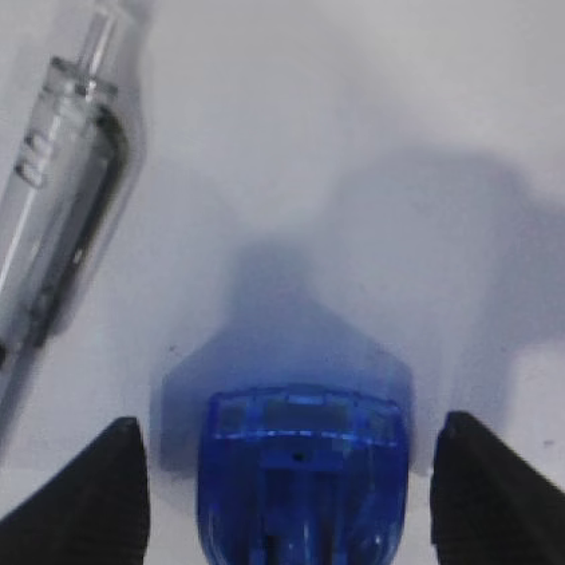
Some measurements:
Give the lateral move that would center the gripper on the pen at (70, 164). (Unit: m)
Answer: Left by 0.034 m
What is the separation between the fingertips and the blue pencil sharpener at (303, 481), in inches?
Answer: 0.4 in
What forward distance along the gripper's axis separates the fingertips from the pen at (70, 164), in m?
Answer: 0.006 m
